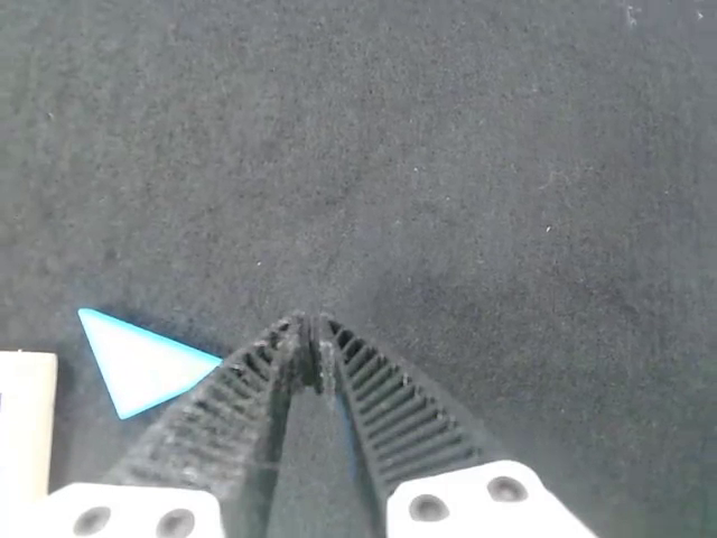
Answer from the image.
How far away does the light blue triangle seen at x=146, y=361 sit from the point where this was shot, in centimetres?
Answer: ~14.9 centimetres.
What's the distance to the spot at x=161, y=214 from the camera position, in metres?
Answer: ~0.160 metres.
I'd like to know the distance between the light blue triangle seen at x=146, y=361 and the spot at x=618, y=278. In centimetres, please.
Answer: ~15.1 centimetres.
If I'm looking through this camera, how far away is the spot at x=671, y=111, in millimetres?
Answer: ~177 millimetres.
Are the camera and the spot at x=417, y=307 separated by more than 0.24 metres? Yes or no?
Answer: No.
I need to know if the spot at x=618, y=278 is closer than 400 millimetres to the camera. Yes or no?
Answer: Yes.
